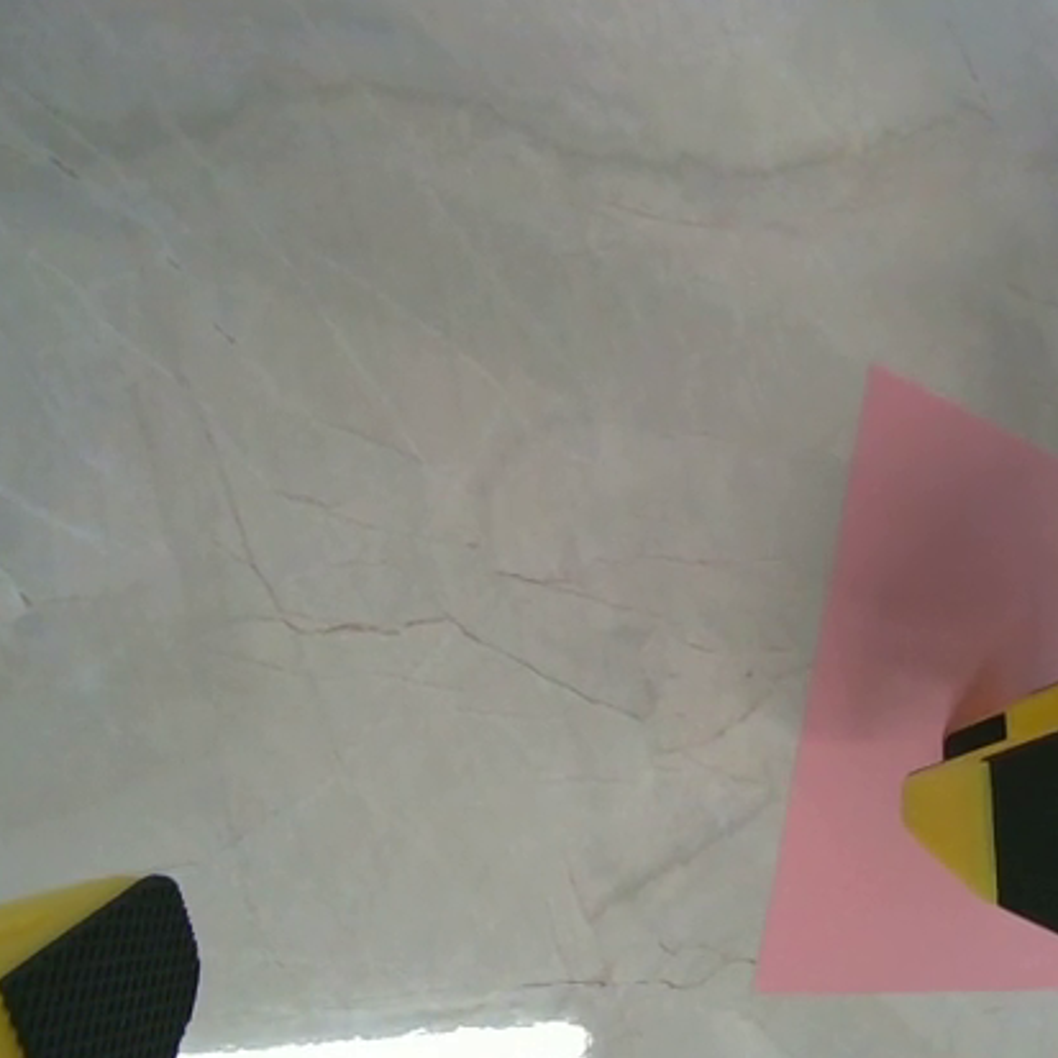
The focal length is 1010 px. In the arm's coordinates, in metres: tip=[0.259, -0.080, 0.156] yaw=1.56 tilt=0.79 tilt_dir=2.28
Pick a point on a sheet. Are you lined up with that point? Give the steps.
Sheet: pixel (941, 669)
Where the gripper would land if lowered straight down: (255, 738)
Gap right in the image ≈ 0.215 m
Gap up in the image ≈ 0.002 m
Image right, in the arm's axes = (cos(yaw), sin(yaw)) = (cos(1.56), sin(1.56)) = (0.011, 1.000)
Image up, in the arm's axes = (-sin(yaw), cos(yaw)) = (-1.000, 0.011)
Move = gap right · image right + gap up · image up = 0.215 · (0.011, 1.000) + 0.002 · (-1.000, 0.011) = (0.000, 0.215) m
Goal = tip + move = (0.259, -0.080) + (0.000, 0.215) = (0.259, 0.135) m
Length of the move = √(0.000² + 0.215²) = 0.215 m
Lined up (within 0.02 m)? 0.215 ≥ 0.02, so no
